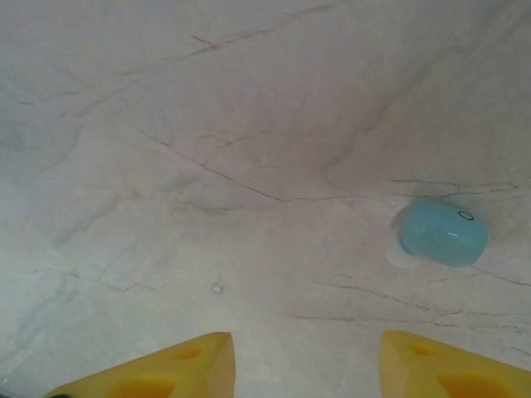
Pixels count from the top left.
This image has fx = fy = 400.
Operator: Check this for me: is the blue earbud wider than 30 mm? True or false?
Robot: false
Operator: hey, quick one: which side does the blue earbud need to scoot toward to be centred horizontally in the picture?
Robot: left
